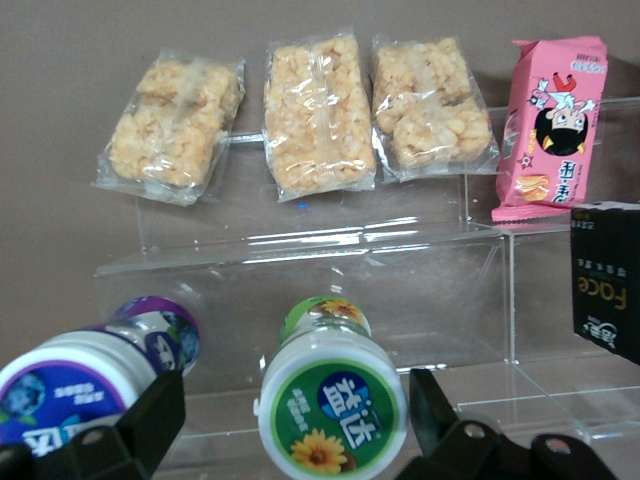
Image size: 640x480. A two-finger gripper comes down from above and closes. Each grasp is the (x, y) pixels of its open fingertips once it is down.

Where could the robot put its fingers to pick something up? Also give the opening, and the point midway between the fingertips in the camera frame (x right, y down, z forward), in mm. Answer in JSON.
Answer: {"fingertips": [[122, 107], [245, 138]], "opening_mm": 88, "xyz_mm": [-98, -82, 267]}

